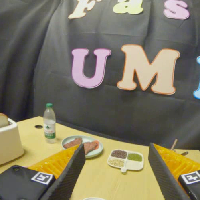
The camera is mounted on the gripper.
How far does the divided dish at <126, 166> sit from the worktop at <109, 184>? About 0.138m
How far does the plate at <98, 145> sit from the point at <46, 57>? About 0.881m
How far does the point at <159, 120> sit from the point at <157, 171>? About 0.696m
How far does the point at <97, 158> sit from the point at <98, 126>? About 0.346m
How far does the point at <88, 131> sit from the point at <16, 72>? About 0.759m
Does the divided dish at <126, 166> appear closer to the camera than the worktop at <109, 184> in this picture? No
